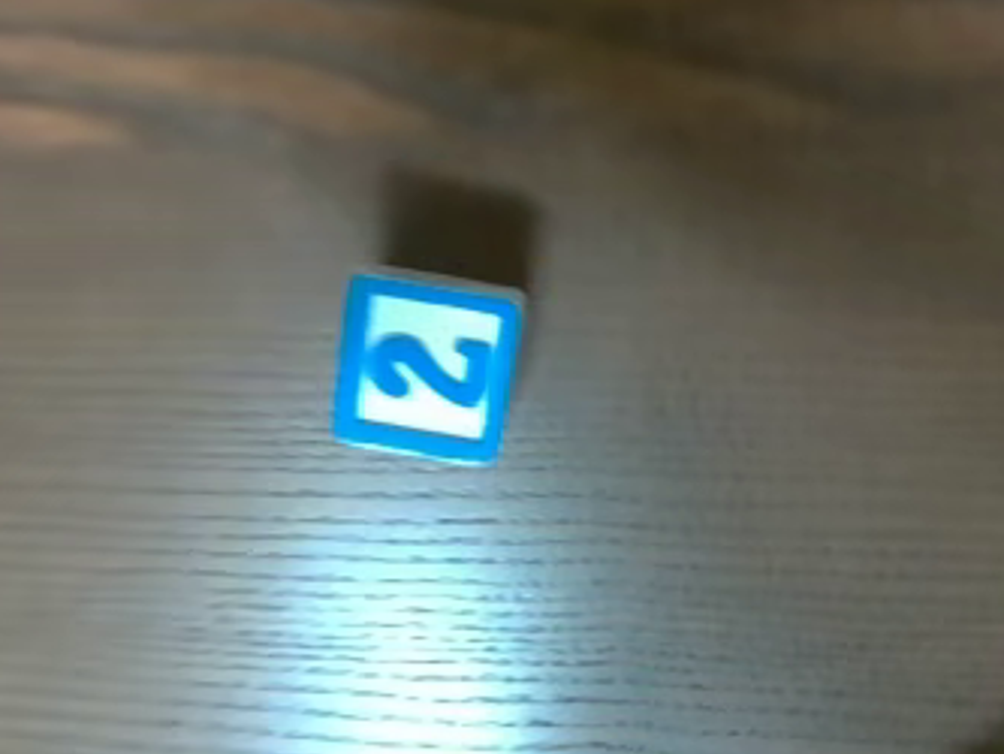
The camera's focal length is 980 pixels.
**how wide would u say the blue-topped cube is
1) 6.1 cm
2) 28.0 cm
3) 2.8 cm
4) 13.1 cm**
3) 2.8 cm

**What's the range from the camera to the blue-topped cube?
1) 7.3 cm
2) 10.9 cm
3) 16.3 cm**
3) 16.3 cm

